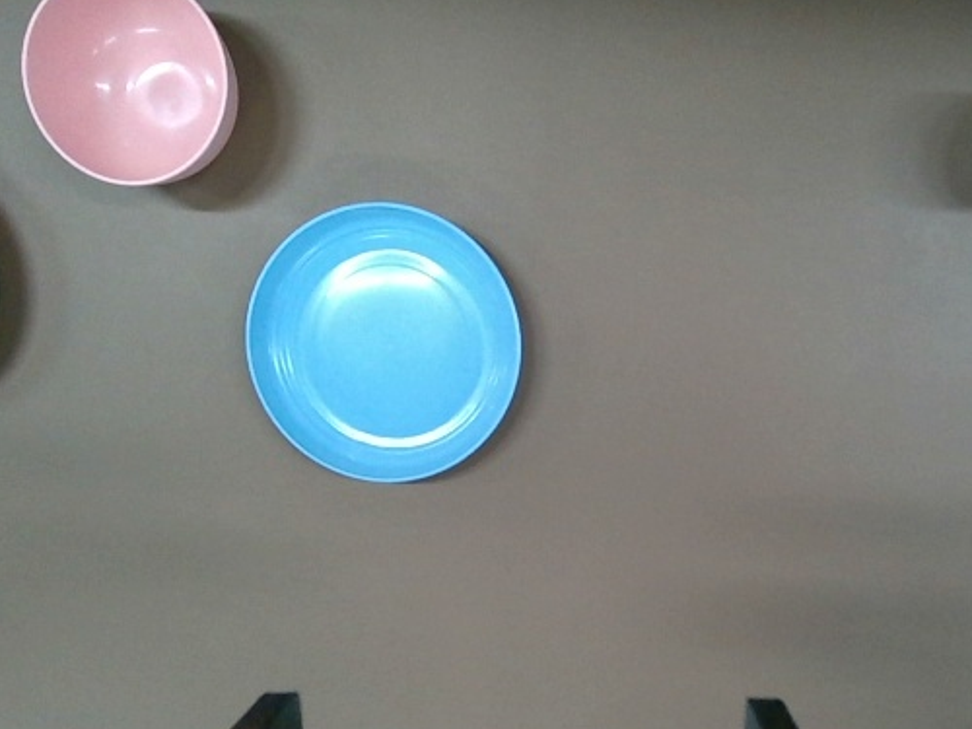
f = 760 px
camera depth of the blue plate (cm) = 54.6
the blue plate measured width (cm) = 19.6
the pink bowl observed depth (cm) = 52.0
